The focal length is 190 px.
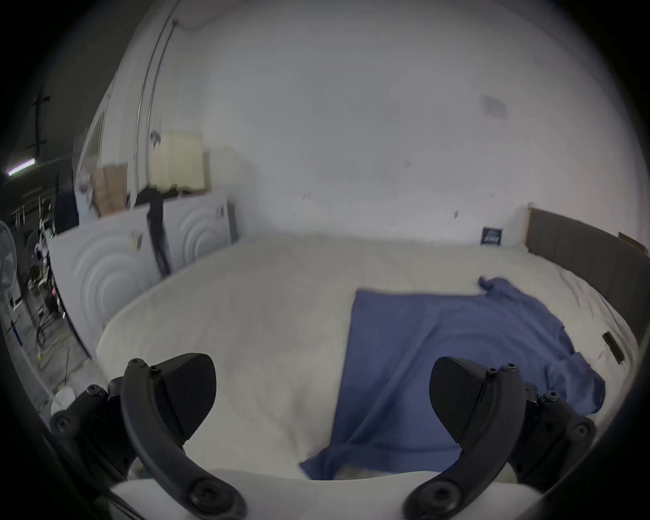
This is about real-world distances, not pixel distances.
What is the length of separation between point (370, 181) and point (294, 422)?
1.180 meters

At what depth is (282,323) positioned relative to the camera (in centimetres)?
43.6

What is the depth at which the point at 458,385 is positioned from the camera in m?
0.055

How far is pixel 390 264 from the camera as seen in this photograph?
745mm

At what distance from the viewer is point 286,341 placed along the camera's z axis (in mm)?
383

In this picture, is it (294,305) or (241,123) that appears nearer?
(294,305)

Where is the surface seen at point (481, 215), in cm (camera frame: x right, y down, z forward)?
(102.0, -29.5, 96.4)

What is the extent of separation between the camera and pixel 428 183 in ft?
3.295

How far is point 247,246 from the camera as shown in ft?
3.305

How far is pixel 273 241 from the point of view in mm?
1085

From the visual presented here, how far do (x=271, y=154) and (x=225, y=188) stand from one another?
1.640 ft

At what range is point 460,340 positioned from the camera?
0.340 meters

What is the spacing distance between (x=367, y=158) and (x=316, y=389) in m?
1.167

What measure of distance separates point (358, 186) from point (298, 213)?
44.6 cm

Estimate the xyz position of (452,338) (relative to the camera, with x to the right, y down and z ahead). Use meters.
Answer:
(0.284, 0.173, 0.350)

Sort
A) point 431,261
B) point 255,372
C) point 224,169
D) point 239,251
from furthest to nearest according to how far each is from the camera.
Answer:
point 224,169 → point 239,251 → point 431,261 → point 255,372

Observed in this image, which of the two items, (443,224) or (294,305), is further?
(443,224)

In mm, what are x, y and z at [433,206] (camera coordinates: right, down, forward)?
(671, -336, 1042)

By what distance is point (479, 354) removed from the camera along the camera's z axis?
0.951 feet

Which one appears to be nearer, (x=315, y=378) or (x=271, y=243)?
(x=315, y=378)

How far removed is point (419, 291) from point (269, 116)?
140.7 cm

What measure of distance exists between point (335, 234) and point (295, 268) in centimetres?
60.8

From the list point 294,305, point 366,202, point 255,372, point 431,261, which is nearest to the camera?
point 255,372
